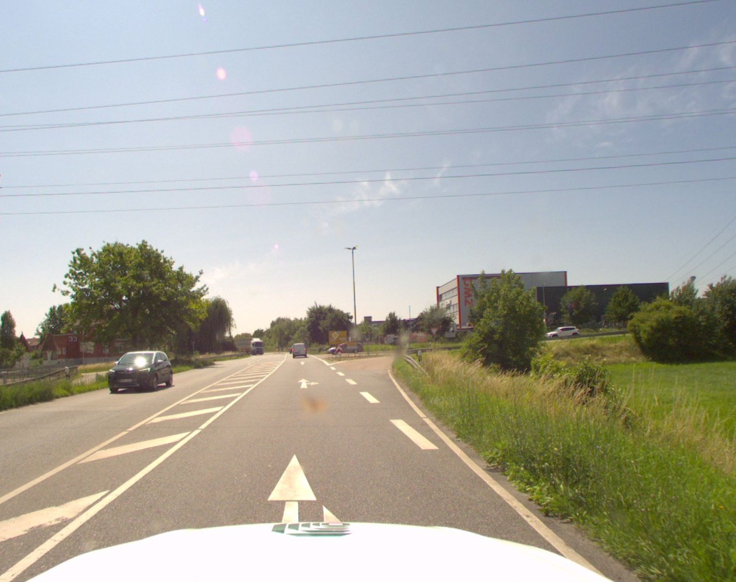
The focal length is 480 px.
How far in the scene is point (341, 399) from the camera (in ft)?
43.2

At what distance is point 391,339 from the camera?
257 feet

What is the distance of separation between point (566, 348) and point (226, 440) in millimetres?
50296

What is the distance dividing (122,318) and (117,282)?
3.63m

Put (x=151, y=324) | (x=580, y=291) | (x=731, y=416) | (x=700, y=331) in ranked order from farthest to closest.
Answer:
(x=580, y=291) > (x=700, y=331) > (x=151, y=324) > (x=731, y=416)

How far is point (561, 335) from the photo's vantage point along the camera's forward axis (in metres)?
55.6

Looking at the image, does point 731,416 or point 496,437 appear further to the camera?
point 731,416

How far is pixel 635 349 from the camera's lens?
54.7 m

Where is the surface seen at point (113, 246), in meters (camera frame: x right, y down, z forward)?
(-23.94, -4.15, 42.54)

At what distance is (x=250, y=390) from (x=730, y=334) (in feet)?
188

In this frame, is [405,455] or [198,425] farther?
[198,425]

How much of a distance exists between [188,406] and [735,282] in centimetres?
6056

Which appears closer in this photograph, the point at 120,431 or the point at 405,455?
the point at 405,455

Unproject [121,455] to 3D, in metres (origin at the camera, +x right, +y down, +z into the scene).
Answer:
(-3.55, 2.31, 6.24)

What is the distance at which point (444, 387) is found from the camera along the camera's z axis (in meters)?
13.1

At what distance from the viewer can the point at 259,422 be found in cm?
939

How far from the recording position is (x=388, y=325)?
79.6m

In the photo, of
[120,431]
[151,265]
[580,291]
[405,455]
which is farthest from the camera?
[580,291]

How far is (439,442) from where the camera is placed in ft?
24.1

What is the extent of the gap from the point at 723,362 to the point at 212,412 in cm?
4933

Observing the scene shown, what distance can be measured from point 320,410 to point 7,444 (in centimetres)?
620

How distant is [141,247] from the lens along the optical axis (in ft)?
139

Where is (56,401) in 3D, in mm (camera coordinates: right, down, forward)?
(-9789, 3377, 13565)
